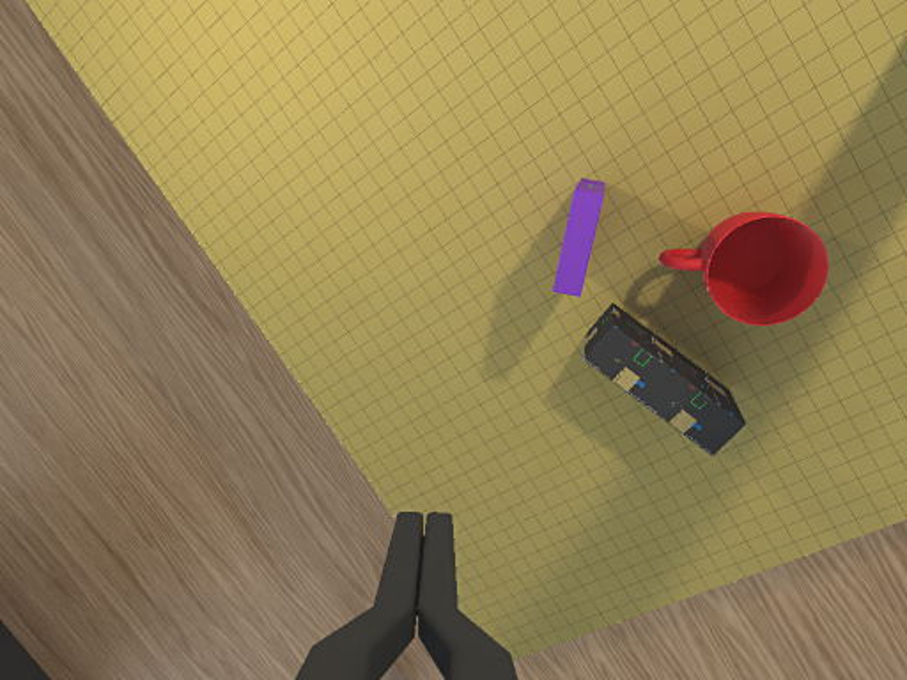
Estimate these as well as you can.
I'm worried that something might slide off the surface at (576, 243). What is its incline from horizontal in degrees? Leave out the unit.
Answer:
0
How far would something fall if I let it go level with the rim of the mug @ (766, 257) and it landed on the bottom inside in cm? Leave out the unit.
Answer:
8.3
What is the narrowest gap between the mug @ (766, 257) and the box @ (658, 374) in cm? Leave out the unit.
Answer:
6.0
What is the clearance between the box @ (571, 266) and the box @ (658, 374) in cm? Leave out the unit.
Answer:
4.5
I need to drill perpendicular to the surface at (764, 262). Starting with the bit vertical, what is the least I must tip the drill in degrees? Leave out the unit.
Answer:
0
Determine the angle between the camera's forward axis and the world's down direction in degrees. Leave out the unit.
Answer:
22
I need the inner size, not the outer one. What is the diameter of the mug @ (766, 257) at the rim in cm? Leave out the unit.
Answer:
8.3
